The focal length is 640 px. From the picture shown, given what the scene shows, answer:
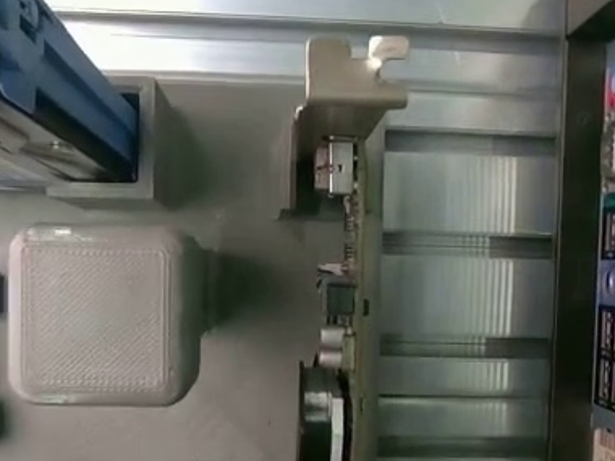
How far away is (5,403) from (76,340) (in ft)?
0.526

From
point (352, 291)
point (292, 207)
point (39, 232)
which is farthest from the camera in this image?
point (292, 207)

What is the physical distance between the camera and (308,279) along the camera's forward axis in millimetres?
239

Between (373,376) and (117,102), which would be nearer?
(117,102)

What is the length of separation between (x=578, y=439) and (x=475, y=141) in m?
0.120

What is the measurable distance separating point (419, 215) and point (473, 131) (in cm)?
3.9

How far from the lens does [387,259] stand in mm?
248

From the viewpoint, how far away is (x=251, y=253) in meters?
0.239

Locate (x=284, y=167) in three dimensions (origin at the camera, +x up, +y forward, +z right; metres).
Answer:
(0.019, 0.202, -0.007)

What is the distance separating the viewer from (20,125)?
0.432 feet

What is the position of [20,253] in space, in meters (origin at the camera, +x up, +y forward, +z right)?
(-0.004, 0.099, -0.045)

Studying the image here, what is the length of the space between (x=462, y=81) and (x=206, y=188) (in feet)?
0.352

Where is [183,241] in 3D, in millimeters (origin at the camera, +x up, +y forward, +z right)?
(-2, 102, -20)

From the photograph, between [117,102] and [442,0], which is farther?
[442,0]

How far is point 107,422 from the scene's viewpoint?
23.1cm

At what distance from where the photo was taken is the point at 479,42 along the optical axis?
256mm

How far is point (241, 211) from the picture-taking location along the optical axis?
23.9 centimetres

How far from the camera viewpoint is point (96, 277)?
0.321 ft

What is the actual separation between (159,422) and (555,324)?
0.499ft

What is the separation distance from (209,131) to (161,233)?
14.6 centimetres

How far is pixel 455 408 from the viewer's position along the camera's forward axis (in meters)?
0.246

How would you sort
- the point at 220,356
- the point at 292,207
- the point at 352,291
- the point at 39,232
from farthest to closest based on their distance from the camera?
the point at 220,356 → the point at 292,207 → the point at 352,291 → the point at 39,232
